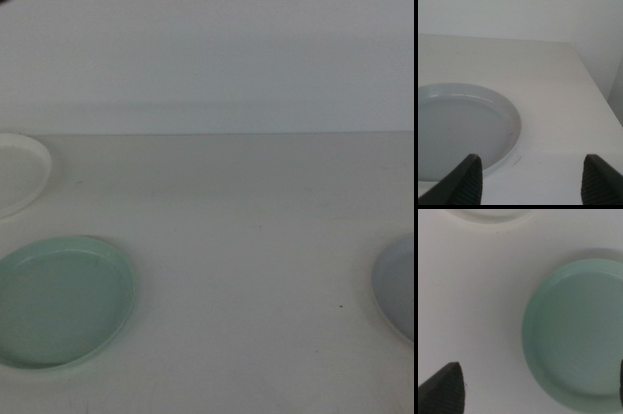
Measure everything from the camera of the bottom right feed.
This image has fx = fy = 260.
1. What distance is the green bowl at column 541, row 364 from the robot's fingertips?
0.206 m
